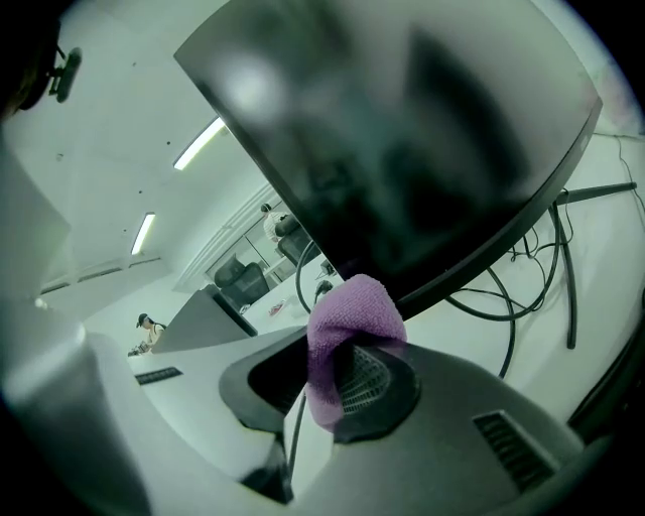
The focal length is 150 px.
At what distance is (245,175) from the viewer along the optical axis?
10.131 ft

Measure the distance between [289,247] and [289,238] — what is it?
9.4 centimetres

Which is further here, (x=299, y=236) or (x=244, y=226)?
(x=244, y=226)

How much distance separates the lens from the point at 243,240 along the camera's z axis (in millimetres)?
3823

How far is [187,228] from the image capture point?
10.678ft

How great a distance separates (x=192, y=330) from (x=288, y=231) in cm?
121.5

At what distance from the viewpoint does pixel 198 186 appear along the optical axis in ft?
9.249

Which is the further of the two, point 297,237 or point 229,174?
point 229,174

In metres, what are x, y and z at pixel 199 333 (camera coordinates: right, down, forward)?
(-0.443, 0.297, 0.425)

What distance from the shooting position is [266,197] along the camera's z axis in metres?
3.152

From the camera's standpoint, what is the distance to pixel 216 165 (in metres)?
2.733

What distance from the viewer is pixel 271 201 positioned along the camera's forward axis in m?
3.414

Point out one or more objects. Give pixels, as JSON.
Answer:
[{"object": "purple cloth", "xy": [348, 328]}]

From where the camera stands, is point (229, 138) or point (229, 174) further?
point (229, 174)

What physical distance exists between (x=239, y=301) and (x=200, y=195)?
3476mm

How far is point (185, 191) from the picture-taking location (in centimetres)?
266.9

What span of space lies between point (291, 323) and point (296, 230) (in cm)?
120.8

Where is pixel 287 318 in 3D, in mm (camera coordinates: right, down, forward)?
(-111, 226, 477)
